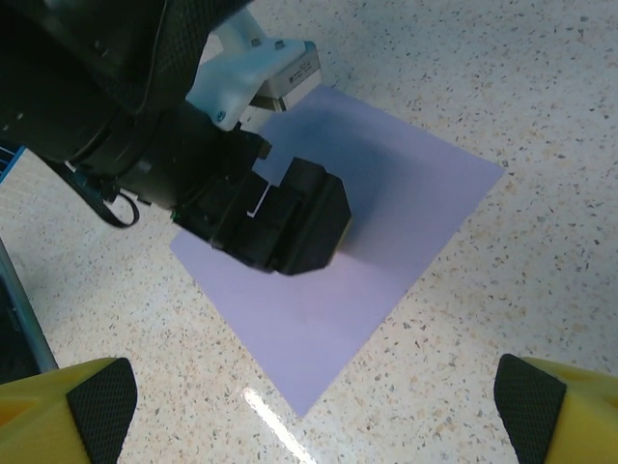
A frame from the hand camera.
I'd like the distance from the camera to the spot at <448, 142>. (Unit: millimetres) Digits only. -> 248
I'd like the distance from the camera to the spot at <373, 41>. (Unit: millimetres) Digits only. -> 310
I'd like the distance from the camera to the spot at <451, 219>. (Unit: millimetres) Digits only. -> 230
I'd like the distance from the camera to the spot at <245, 288>. (Unit: millimetres) Digits only. -> 286
I'd like the distance from the camera to the spot at <419, 151>. (Unit: millimetres) Digits only. -> 256
